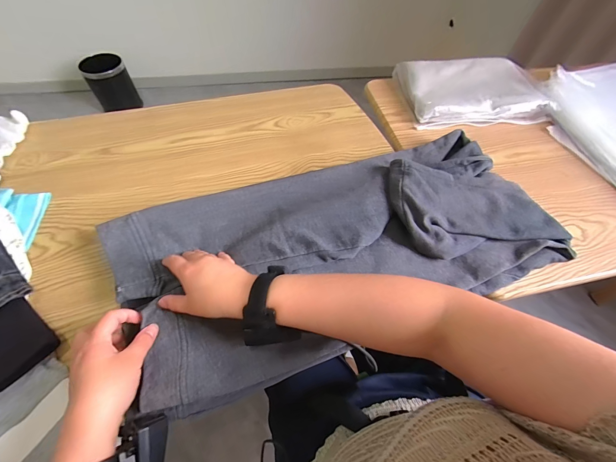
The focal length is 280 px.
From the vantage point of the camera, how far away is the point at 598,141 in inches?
23.30

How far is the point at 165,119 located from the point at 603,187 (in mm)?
932

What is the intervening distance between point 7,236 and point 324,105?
0.637 meters

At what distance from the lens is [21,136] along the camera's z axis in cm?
54.6

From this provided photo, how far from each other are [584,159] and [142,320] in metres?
0.888

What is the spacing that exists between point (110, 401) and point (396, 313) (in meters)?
0.273

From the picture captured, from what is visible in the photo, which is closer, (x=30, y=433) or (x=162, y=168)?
(x=30, y=433)

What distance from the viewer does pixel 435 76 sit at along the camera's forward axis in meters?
0.665

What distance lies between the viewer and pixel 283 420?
21.03 inches

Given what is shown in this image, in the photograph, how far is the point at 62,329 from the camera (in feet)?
1.205

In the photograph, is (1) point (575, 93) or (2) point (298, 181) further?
(1) point (575, 93)

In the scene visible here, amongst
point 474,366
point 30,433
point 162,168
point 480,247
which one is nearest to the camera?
point 474,366

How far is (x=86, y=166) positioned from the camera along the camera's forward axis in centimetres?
52.3

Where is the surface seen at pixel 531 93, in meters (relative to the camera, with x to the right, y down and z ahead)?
(0.517, -0.318, 0.644)

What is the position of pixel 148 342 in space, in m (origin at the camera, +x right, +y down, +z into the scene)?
(-0.183, 0.127, 0.318)

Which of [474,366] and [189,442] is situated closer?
[474,366]

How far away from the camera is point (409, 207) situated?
435mm

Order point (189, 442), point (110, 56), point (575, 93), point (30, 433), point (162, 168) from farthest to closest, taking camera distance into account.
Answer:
point (110, 56)
point (189, 442)
point (575, 93)
point (162, 168)
point (30, 433)

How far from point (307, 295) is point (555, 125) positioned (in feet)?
2.454

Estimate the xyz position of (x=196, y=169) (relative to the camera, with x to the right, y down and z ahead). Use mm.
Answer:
(-216, -119, 539)

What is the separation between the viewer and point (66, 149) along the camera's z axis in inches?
21.53

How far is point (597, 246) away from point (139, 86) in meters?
2.286

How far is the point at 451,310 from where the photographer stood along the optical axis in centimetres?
24.7
